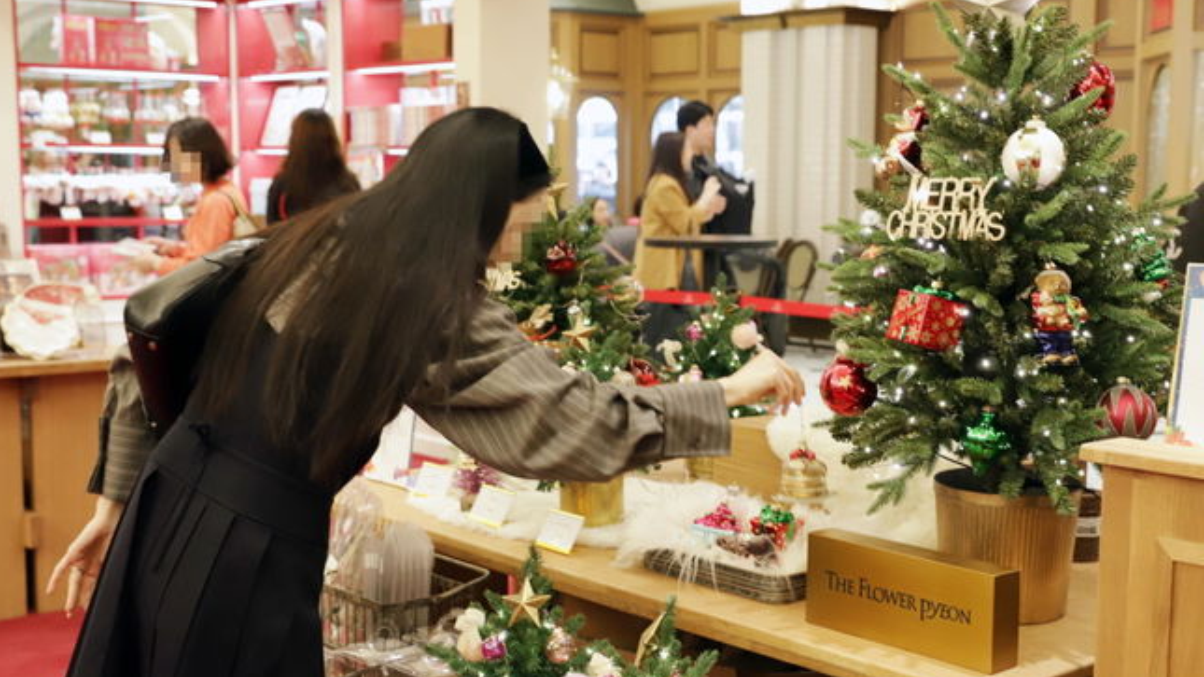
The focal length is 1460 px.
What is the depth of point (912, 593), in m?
2.111
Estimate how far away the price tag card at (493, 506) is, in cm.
287.5
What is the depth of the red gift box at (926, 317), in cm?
222.1
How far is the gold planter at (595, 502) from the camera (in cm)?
278.7
